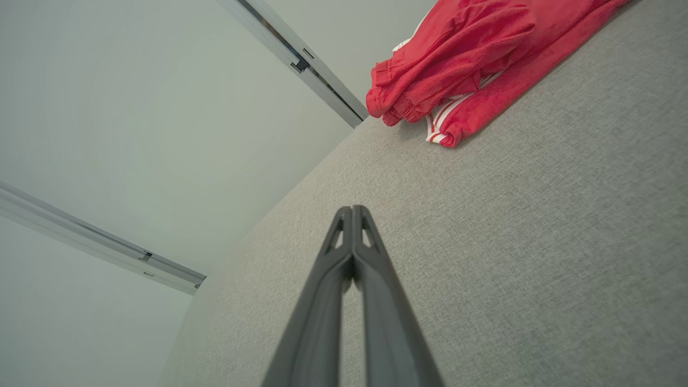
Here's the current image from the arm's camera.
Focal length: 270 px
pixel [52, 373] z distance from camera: 0.656 meters
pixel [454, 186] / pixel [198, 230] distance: 1.084 meters
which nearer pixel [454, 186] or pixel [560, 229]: Pixel [560, 229]
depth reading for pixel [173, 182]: 0.927 meters
